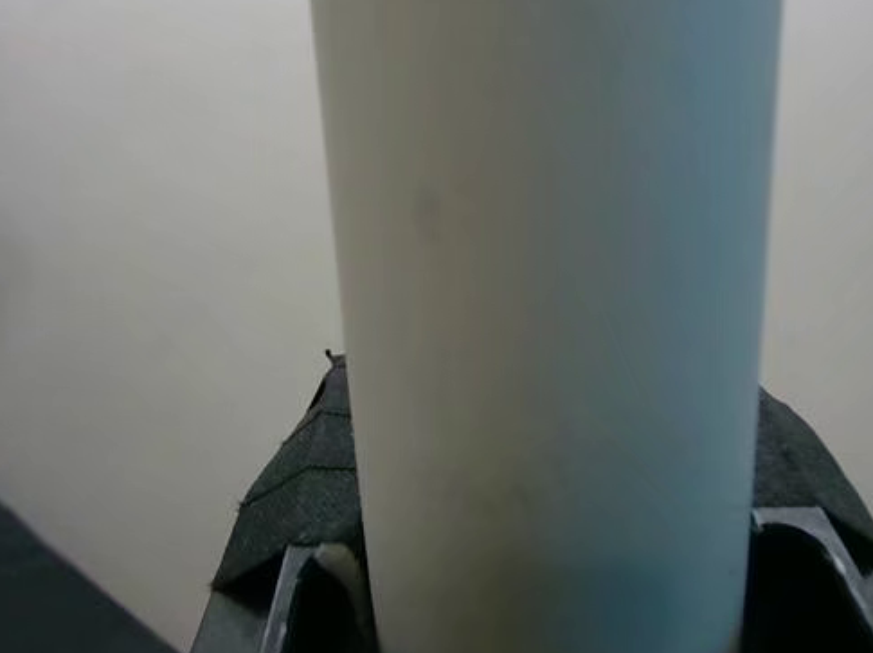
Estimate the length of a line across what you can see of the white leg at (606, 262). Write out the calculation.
Real size: about 3.6 cm
Endpoints: (339, 262), (765, 262)
Apparent size = 765 - 339 = 426 px
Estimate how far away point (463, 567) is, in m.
0.058
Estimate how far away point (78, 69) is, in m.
0.789
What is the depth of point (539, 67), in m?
0.052
